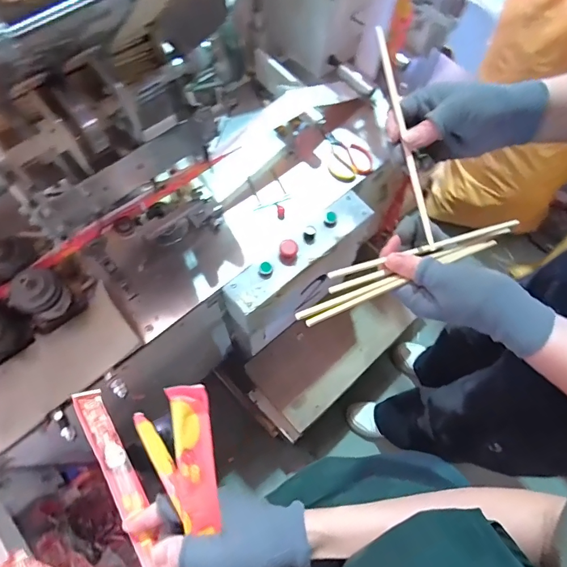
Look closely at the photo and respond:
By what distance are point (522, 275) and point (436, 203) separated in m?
0.448

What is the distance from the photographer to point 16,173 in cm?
53.1

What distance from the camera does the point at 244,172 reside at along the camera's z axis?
948 mm

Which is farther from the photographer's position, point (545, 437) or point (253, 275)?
point (253, 275)

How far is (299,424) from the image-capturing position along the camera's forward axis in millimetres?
1065

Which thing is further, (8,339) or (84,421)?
(8,339)

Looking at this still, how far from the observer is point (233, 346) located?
1166 millimetres

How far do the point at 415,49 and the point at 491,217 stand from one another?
0.678 metres

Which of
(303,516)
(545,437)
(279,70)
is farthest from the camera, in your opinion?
(279,70)

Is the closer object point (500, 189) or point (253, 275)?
point (253, 275)

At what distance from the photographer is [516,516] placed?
0.302 meters

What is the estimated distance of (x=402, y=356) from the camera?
53.76 inches

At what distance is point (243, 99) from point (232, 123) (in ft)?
0.464

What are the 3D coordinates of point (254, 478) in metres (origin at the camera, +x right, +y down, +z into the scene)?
(-0.093, 0.623, 1.274)

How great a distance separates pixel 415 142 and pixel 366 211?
485 mm

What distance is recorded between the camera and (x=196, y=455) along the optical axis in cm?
32.2

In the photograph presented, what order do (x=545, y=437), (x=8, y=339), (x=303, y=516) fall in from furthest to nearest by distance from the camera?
(x=8, y=339)
(x=545, y=437)
(x=303, y=516)

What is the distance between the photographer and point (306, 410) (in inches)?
42.40

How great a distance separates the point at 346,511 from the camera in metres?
0.337

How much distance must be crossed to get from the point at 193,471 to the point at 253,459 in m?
1.049

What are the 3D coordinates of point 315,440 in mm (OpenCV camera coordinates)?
(102, 497, 1266)

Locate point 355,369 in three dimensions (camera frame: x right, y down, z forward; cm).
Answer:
(20.5, 24.7, 114.2)

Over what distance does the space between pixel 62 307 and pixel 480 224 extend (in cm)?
139.0
